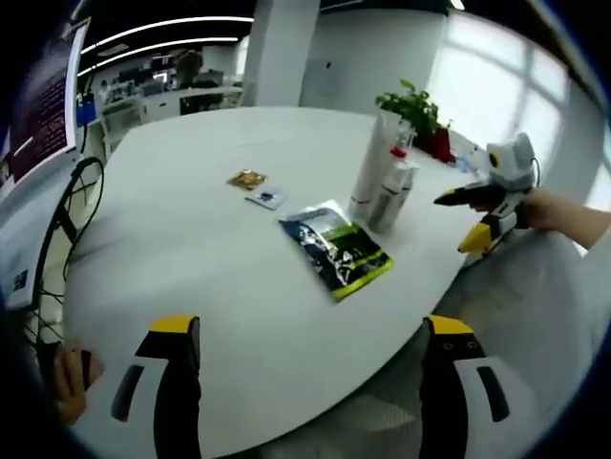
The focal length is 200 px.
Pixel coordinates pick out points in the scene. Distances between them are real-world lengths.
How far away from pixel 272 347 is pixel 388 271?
0.623 ft

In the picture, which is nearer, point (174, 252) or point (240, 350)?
point (240, 350)

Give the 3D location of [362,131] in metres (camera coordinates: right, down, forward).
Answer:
(0.261, -0.483, 0.909)

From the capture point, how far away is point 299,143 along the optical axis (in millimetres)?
588

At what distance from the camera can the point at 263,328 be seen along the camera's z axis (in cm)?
18.8

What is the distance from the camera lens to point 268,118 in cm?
80.7

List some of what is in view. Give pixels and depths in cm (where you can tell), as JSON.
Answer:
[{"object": "black chair", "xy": [57, 225]}, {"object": "dark green sachet", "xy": [335, 251], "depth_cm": 28.1}, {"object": "potted plant", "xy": [412, 100], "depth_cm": 79.3}]

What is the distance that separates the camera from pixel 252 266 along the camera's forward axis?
24.4 cm

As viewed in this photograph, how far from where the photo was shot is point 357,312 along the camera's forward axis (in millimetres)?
221

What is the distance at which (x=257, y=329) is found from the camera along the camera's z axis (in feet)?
0.611

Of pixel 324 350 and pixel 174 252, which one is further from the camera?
pixel 174 252

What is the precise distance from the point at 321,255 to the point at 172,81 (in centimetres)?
496.2

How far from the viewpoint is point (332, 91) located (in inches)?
109.67

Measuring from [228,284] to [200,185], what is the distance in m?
0.233

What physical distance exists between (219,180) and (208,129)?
398 mm

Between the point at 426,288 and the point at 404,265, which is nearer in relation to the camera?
the point at 426,288

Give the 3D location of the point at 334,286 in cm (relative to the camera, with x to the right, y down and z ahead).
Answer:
(3.0, 7.0, 23.8)

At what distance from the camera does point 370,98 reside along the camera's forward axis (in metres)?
2.377
